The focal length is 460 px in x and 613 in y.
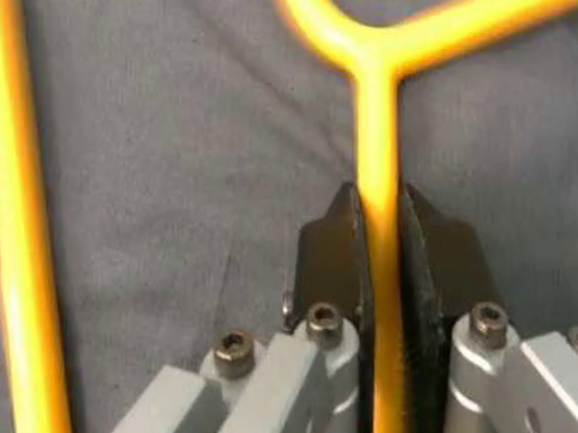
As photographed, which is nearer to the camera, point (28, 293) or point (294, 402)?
point (294, 402)

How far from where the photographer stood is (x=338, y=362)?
8.5 centimetres

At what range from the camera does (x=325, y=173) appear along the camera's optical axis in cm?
15.2

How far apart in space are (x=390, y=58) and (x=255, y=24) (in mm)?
49

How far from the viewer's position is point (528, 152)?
0.452 feet

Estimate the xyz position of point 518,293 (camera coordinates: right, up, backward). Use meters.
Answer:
(0.072, -0.018, -0.136)

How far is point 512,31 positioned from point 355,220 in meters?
0.078

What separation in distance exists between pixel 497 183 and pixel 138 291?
11.8 centimetres

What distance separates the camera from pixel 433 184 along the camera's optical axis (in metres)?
0.144

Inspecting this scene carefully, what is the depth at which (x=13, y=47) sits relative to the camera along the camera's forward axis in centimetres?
16.4

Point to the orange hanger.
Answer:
(376,149)

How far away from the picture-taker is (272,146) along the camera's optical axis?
0.507 ft

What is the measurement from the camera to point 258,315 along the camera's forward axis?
147 millimetres

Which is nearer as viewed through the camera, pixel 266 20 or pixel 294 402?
pixel 294 402

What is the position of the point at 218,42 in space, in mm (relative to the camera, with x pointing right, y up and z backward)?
(-24, 45, -162)

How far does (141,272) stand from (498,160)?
0.117 meters

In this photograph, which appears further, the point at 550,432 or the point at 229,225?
the point at 229,225

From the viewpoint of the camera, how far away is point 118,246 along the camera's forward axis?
0.153 meters
